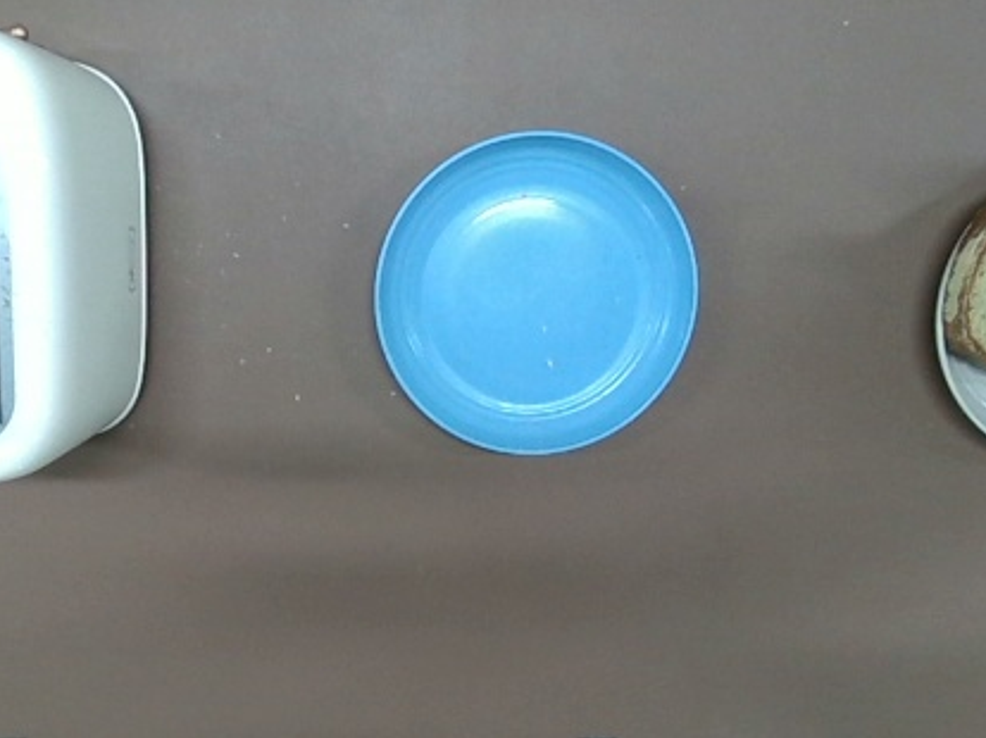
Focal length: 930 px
<question>Would the blue plate at (534, 294) make it through a 10 cm-wide passage? Yes or no?</question>
<answer>no</answer>
